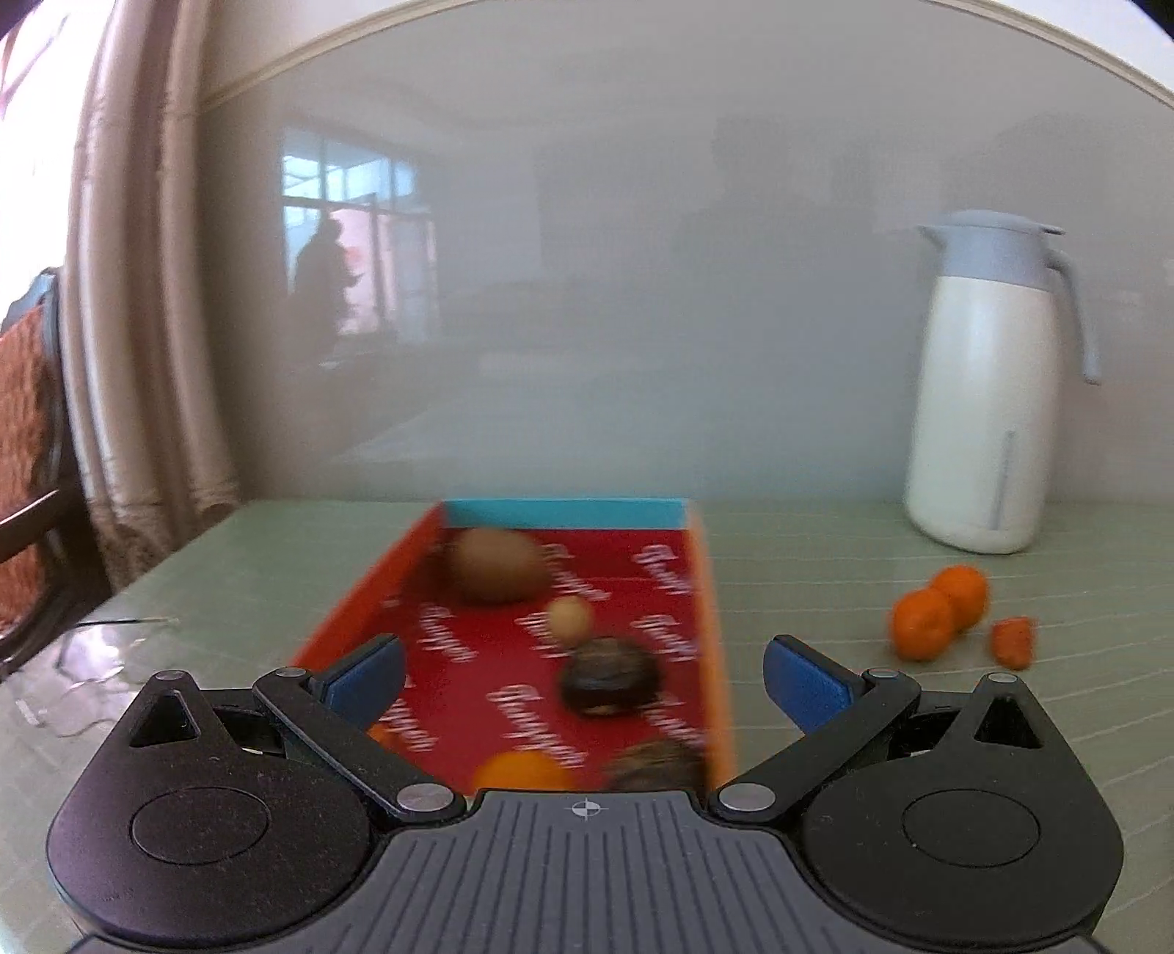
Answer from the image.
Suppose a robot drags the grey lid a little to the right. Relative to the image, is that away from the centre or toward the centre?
Away from the centre.
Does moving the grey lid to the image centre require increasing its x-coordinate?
No.
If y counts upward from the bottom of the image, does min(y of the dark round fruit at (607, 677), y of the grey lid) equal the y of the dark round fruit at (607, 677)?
Yes.
